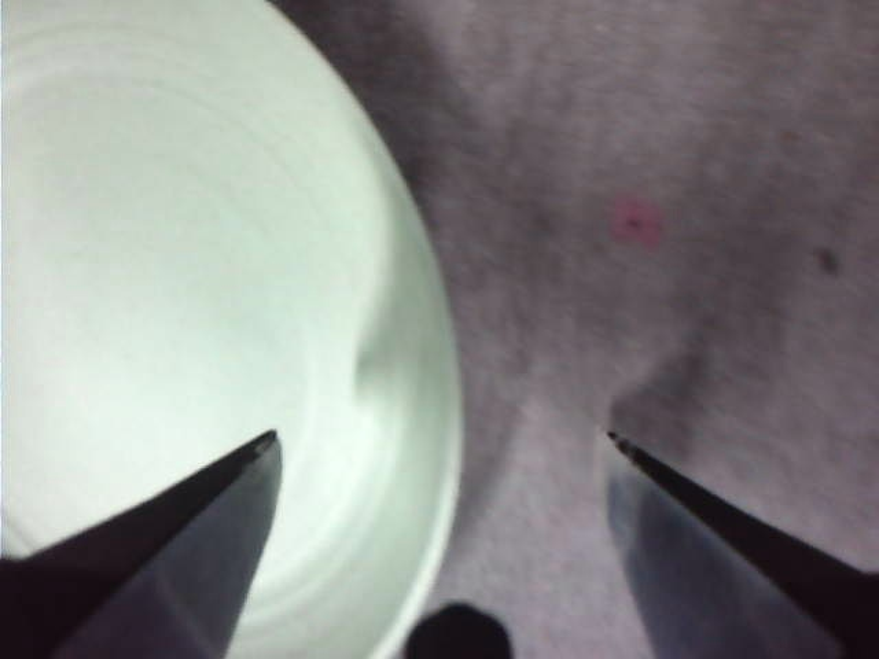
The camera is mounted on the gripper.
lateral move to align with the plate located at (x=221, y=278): Left by 6 cm.
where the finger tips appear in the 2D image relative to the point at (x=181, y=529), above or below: Above.
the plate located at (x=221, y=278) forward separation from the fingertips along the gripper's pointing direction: 4 cm.
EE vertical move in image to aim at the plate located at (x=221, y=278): Up.
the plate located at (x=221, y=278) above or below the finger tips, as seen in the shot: Above.
